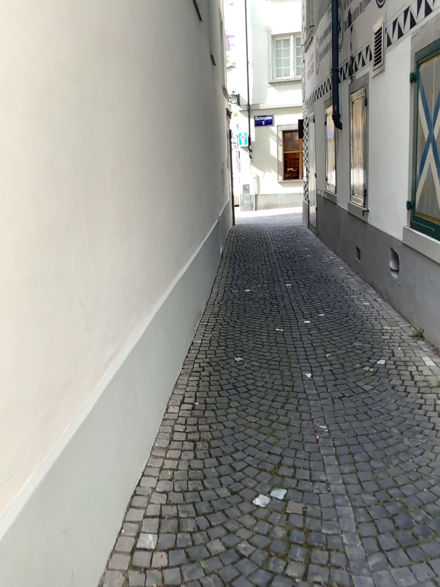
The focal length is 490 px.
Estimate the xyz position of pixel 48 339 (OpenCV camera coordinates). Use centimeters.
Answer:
(-55, 17, 157)

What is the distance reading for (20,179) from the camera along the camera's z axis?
1405mm

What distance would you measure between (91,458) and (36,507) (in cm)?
46

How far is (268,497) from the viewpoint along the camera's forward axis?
7.84ft

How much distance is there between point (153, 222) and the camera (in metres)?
3.21

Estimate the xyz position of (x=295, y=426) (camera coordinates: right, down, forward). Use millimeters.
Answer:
(480, 874, 3045)

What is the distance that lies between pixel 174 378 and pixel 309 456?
1246 mm

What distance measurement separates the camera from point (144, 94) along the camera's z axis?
9.90ft

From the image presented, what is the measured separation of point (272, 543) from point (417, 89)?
387cm

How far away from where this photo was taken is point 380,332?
455 cm

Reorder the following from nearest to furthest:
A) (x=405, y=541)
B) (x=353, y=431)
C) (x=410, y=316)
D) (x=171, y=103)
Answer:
(x=405, y=541), (x=353, y=431), (x=171, y=103), (x=410, y=316)

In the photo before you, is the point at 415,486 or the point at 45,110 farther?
the point at 415,486

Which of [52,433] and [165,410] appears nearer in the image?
[52,433]

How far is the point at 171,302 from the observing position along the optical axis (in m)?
3.65

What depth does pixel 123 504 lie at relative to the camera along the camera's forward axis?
87.8 inches

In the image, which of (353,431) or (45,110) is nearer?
(45,110)

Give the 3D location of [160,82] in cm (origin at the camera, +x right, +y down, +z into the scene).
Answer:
(-42, -148, 352)

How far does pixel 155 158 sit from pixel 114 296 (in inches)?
53.1

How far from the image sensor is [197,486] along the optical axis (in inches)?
97.0

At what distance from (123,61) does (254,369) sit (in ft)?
7.99

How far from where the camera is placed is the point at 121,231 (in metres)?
2.47

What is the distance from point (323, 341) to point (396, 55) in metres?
2.76

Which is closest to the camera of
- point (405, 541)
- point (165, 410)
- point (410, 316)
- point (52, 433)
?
point (52, 433)
